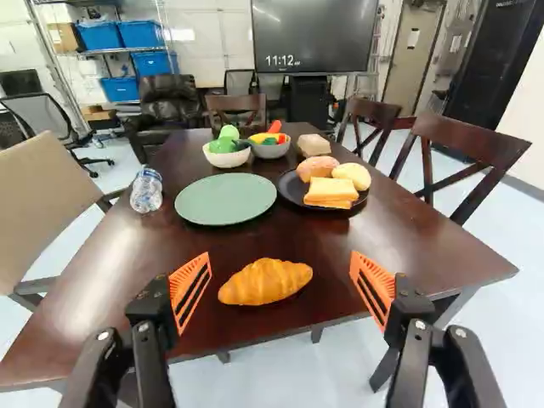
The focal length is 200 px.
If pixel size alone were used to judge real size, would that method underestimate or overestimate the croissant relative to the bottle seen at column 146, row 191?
overestimate
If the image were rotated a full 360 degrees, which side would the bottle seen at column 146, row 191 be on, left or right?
left
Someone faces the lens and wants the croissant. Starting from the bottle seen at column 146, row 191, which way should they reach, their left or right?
left
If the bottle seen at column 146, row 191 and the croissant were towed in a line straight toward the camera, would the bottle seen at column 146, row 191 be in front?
no
